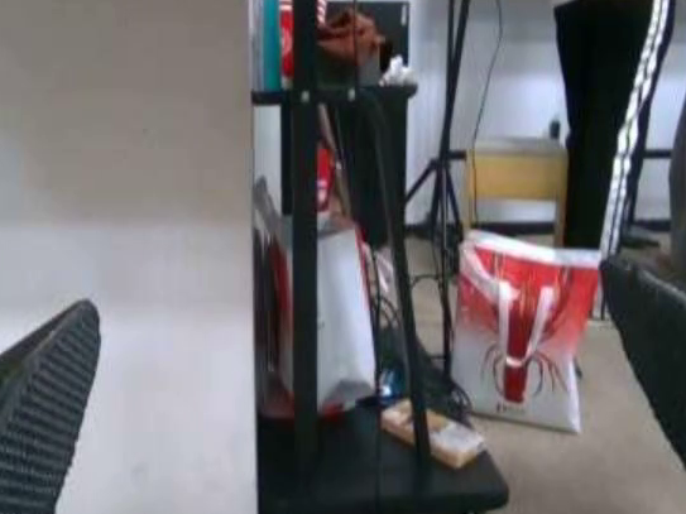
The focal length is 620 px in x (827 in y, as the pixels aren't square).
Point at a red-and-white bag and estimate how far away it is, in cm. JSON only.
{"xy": [523, 292], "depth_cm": 134.5}
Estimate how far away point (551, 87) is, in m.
2.934
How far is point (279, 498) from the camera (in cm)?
101.2
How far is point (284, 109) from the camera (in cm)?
101.4
